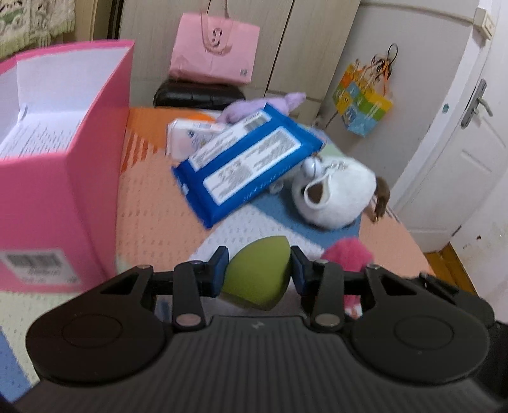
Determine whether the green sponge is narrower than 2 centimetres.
No

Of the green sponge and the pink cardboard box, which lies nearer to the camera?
Of the two, the green sponge and the pink cardboard box, the one nearest the camera is the green sponge.

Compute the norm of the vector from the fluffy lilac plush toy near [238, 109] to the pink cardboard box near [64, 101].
As the crow flies, the fluffy lilac plush toy near [238, 109] to the pink cardboard box near [64, 101] is 27.0 centimetres.

